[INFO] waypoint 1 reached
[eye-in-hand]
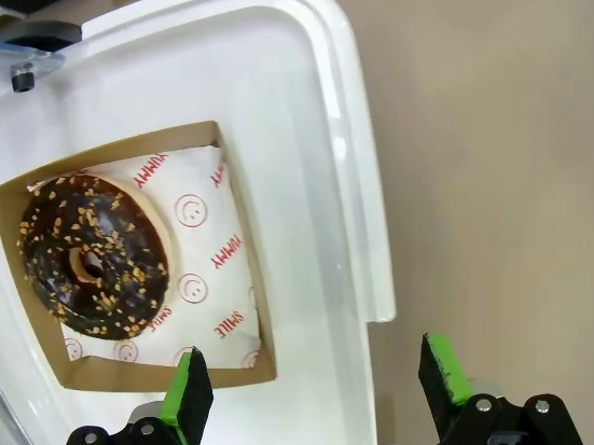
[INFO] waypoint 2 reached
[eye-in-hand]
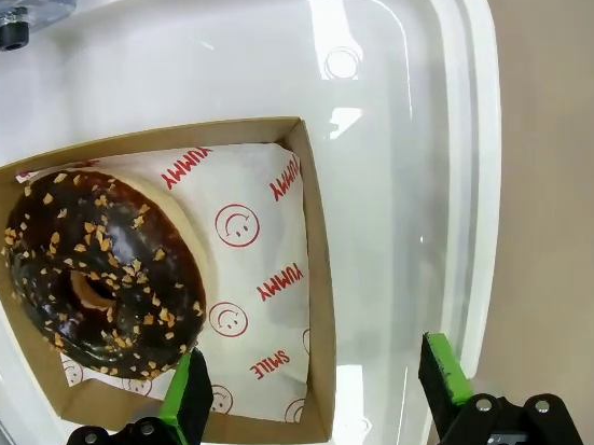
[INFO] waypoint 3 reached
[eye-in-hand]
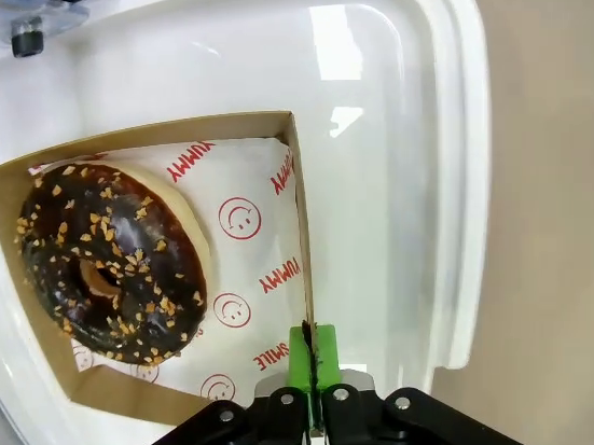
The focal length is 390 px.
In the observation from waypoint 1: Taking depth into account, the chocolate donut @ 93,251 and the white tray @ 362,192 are 5.2 in apart.
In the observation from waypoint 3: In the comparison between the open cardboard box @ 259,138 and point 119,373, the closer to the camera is the open cardboard box @ 259,138.
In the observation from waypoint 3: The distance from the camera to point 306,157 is 5.9 in.
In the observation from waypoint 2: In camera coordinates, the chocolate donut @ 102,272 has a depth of 4.8 in.
